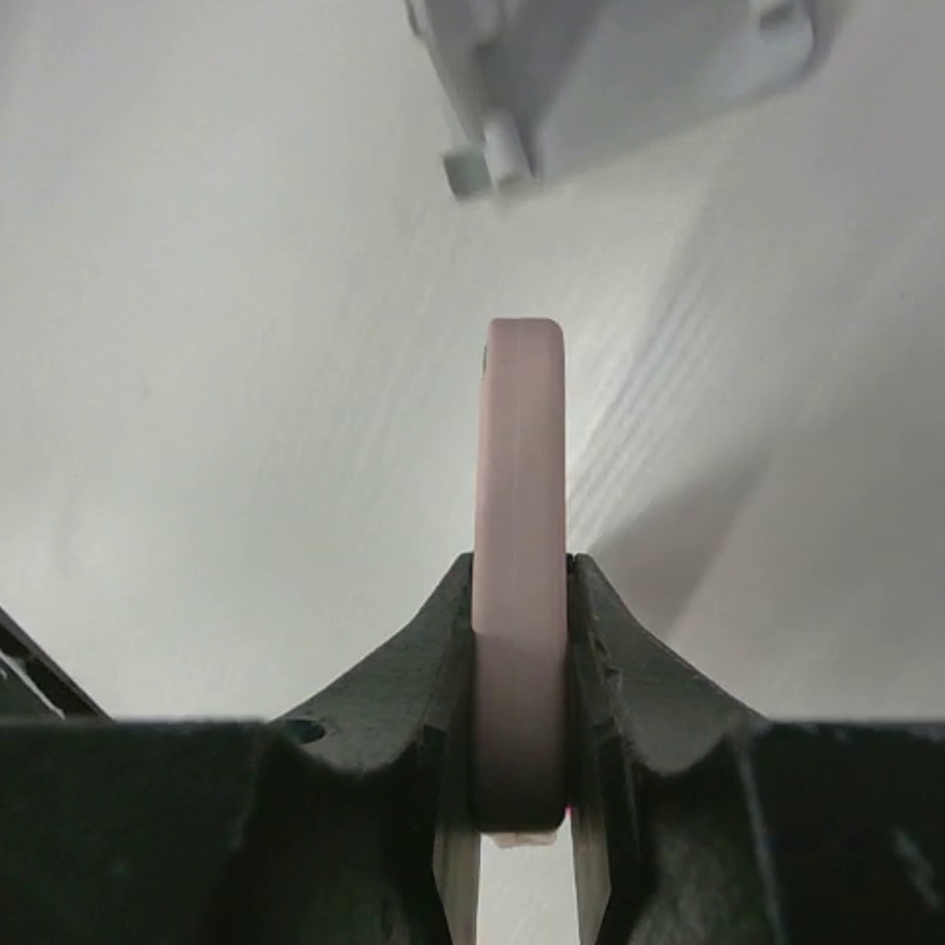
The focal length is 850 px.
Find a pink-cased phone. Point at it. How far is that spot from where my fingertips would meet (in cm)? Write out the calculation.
Where the fingertips would meet: pixel (525, 571), depth ~ 15.0 cm
Pink-cased phone: pixel (522, 512), depth ~ 11.0 cm
Forward = object depth - fingertip depth = 11.0 - 15.0 = -4.0 cm
Right of the fingertips ~ 0.0 cm
Down from the fingertips ~ -1.2 cm
Straight-line distance = sqrt(forward**2 + right**2 + down**2) = sqrt((-4.0)**2 + 0.0**2 + (-1.2)**2) = 4.2 cm
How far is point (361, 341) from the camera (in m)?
0.299
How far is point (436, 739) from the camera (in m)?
0.073
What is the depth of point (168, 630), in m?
0.356
